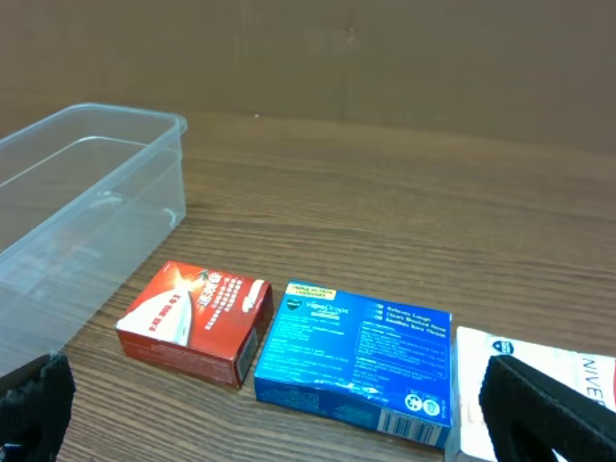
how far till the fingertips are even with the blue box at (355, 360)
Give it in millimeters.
127 mm

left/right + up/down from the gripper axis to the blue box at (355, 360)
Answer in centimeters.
4.9 cm to the right, 11.0 cm down

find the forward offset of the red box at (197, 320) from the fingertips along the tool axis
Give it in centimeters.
15.9 cm

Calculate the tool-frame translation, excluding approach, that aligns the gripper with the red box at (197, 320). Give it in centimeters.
5.0 cm to the left, 10.7 cm down

